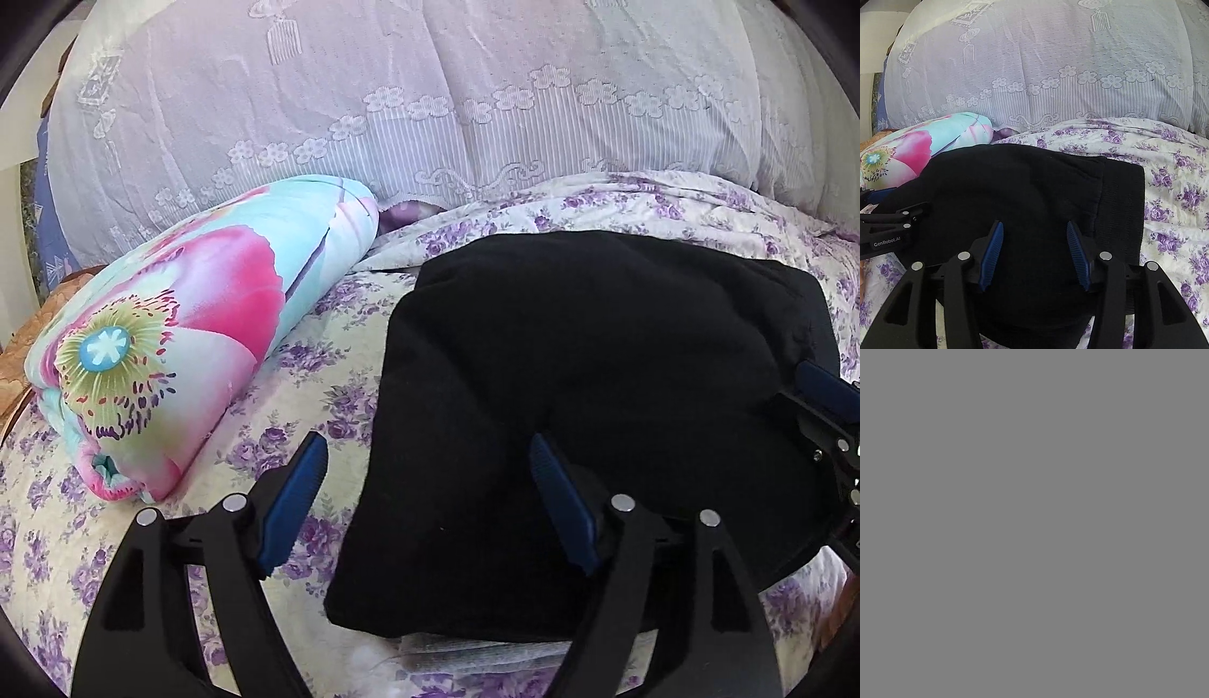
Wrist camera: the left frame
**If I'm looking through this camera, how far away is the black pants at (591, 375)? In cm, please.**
12.3 cm.

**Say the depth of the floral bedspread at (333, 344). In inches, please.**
10.7 in.

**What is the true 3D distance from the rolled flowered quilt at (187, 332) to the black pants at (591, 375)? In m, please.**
0.210 m.

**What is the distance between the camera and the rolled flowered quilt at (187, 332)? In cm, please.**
15.7 cm.

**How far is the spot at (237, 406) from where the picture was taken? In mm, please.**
208 mm.

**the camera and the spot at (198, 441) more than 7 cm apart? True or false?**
True.

